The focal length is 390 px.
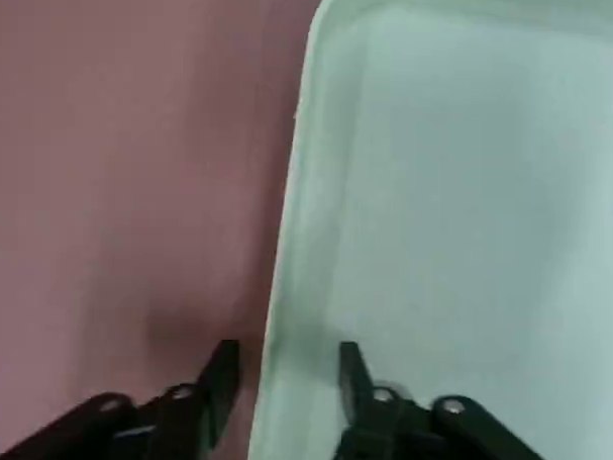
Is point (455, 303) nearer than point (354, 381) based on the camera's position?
No

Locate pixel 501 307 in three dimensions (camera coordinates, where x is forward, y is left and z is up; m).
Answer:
(0.150, -0.076, -0.030)

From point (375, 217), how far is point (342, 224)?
1.3 cm

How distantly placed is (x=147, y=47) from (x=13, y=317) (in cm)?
12.1

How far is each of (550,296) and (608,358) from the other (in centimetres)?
3.9

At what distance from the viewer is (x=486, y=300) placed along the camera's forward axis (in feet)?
0.491

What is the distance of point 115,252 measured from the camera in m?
0.157

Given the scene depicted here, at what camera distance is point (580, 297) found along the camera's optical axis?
15.1 cm

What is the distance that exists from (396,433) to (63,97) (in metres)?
0.165

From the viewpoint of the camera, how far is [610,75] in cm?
14.7

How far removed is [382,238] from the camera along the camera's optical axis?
0.149 m

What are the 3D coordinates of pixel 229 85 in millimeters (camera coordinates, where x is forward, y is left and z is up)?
(153, 30, 56)

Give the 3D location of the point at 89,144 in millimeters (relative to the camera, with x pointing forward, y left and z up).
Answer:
(154, 85, 34)

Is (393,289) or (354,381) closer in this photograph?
(354,381)

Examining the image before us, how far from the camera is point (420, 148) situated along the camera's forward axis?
148 millimetres

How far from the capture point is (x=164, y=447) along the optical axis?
0.256 feet

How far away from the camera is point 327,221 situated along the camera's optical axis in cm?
14.8

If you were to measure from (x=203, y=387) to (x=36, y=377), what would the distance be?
0.307 ft

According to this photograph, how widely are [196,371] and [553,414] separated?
15.0cm

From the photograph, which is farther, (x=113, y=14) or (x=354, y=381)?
(x=113, y=14)

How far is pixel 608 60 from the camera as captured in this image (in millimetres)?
146
